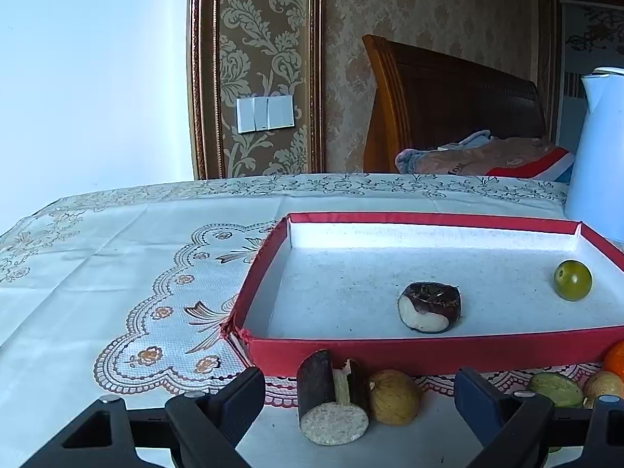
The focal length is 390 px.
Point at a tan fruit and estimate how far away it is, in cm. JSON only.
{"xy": [394, 397], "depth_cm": 18.1}
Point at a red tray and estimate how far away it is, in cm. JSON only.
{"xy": [468, 350], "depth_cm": 20.7}
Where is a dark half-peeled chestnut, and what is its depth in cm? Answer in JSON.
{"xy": [429, 306], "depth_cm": 24.6}
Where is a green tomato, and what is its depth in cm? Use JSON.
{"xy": [572, 280], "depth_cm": 28.1}
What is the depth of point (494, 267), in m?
0.343
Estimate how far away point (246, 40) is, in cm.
80.6
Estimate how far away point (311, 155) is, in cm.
109.8
